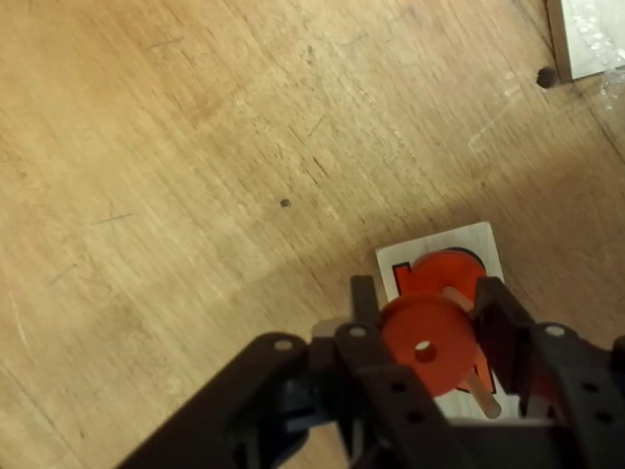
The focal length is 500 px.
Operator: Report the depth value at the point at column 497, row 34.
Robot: The point at column 497, row 34 is at a depth of 8.8 inches.
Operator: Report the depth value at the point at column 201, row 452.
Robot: The point at column 201, row 452 is at a depth of 3.4 inches.
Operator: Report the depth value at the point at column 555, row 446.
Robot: The point at column 555, row 446 is at a depth of 3.4 inches.
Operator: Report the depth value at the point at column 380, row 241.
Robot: The point at column 380, row 241 is at a depth of 9.4 inches.
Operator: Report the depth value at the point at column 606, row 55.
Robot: The point at column 606, row 55 is at a depth of 7.5 inches.
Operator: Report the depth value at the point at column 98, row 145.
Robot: The point at column 98, row 145 is at a depth of 9.5 inches.
